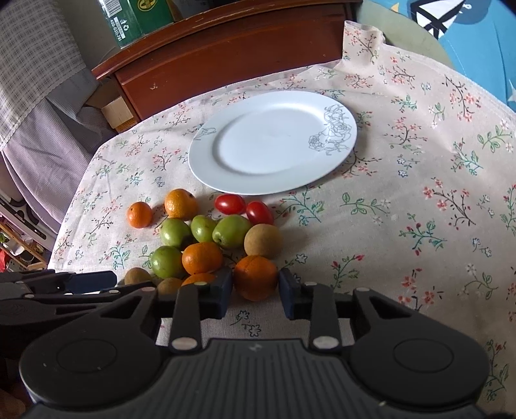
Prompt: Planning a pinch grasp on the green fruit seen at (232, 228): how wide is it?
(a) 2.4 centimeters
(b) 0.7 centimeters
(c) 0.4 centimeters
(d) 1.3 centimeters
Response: a

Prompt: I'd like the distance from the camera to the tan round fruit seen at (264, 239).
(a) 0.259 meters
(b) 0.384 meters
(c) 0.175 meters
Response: c

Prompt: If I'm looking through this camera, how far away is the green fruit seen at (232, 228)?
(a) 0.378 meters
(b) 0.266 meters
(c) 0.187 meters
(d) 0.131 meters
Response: c

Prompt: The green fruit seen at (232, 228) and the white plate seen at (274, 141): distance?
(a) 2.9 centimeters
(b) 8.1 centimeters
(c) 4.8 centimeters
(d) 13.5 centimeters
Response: d

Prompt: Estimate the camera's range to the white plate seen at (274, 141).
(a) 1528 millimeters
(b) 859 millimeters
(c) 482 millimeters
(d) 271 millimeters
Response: d

